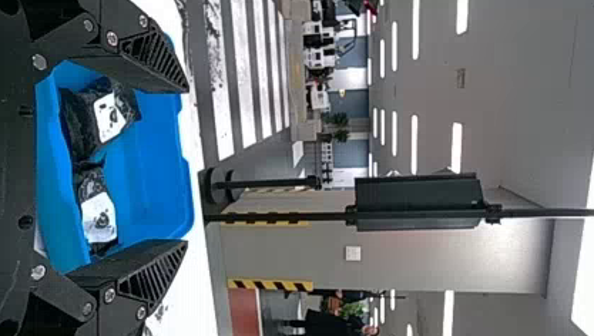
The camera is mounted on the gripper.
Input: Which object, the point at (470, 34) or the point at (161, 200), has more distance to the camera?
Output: point at (470, 34)
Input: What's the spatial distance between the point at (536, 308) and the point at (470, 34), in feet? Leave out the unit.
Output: 10.1
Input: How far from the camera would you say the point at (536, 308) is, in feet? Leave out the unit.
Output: 8.6
